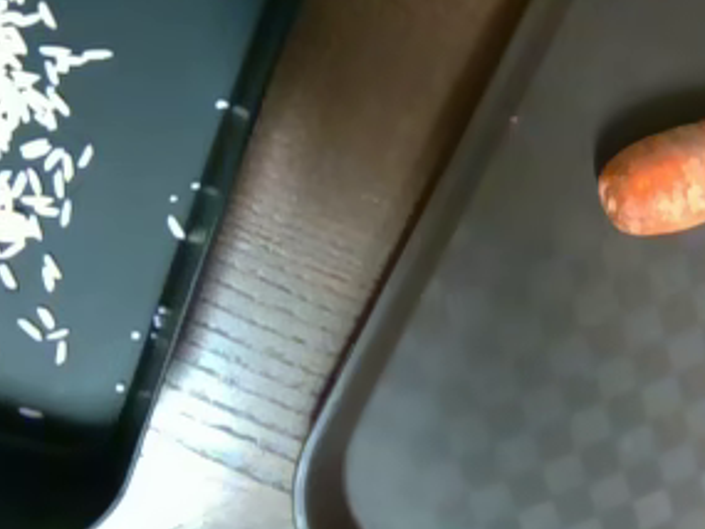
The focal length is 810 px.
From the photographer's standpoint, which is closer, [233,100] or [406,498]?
[233,100]

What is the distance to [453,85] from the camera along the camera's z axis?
22.6cm

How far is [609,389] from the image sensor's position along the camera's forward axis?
0.241 metres

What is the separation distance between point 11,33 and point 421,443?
0.499 ft

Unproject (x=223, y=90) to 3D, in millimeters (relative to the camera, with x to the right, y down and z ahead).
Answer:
(-32, -45, 221)

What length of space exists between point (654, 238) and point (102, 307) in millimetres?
157

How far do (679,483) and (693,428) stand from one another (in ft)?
0.063

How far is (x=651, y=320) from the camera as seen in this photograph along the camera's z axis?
23.8 centimetres

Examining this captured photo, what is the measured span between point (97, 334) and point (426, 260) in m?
0.090

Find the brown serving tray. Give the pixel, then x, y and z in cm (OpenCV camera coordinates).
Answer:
(698, 480), at (11.4, 7.2, 24.8)

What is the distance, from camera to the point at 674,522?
0.250 meters

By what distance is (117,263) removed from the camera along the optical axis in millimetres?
227

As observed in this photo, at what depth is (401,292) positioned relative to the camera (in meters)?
0.232

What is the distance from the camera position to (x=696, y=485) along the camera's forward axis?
0.814 ft

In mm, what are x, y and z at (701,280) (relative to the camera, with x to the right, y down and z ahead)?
(108, 5, 236)

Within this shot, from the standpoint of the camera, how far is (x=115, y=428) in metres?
0.233
